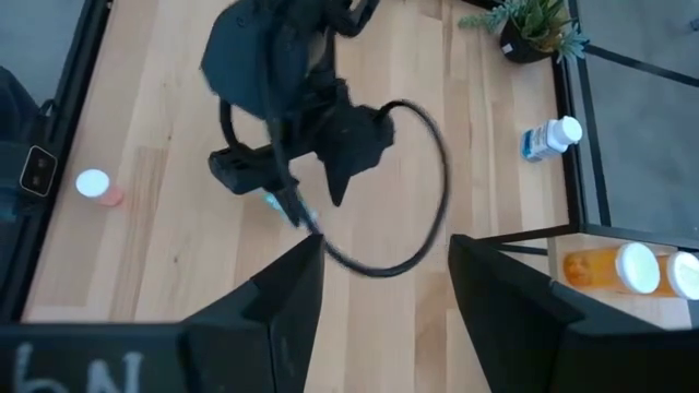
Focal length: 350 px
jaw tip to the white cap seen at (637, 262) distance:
334 millimeters
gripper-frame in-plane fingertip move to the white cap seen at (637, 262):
253 millimeters right; 116 millimeters down
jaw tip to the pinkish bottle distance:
338 millimeters
